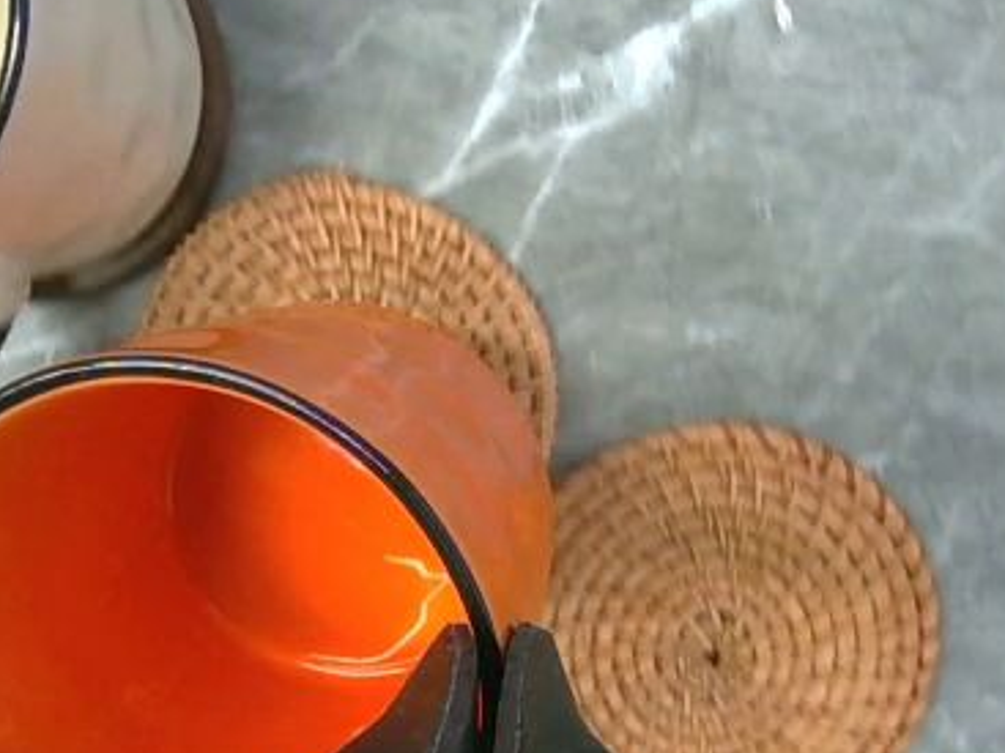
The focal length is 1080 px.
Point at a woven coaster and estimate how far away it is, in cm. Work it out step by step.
Location: (324, 236)
Edge pixels: (191, 236), (552, 346)
Span in pixels = √((552 − 191)² + (346 − 236)²) = 377 px
True span ≈ 8.5 cm
Distance from the camera = focal length × true span ÷ span in pixels = 1080 × 8.5 ÷ 377 = 24.4 cm
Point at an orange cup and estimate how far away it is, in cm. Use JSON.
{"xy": [176, 559], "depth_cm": 20.2}
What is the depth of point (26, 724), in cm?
16.5
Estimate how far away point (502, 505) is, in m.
0.167
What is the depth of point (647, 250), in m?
0.244
